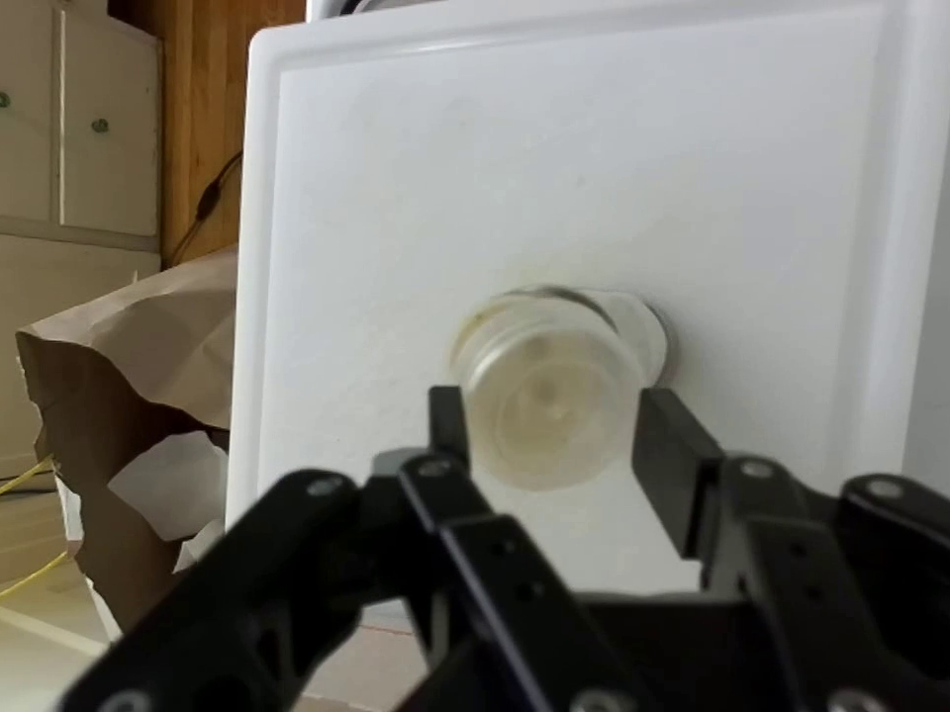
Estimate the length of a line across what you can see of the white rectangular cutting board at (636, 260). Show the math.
Actual size ~ 28.2 cm
Edges: (240, 260), (928, 260)
Size in the image = 928 - 240 = 688 px
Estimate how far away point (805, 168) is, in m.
0.24
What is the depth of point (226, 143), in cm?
170.2
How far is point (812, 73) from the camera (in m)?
0.24
